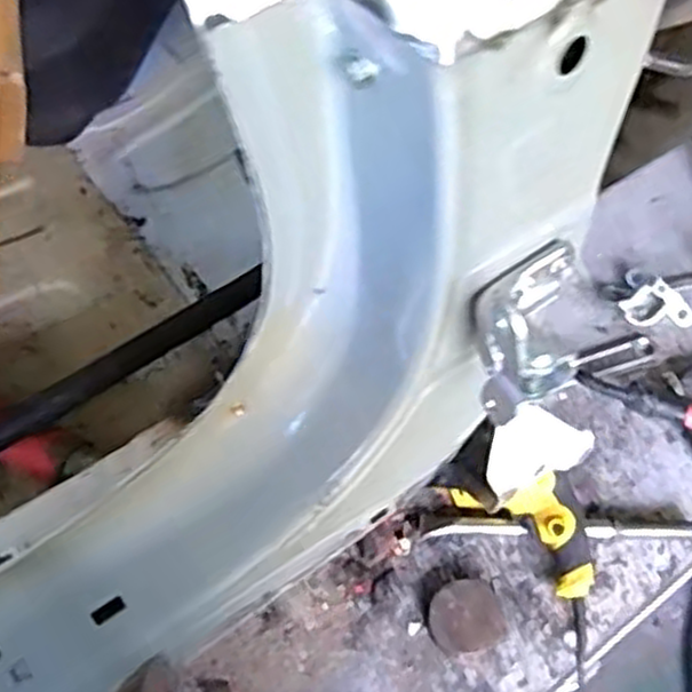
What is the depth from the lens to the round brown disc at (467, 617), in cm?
99.5
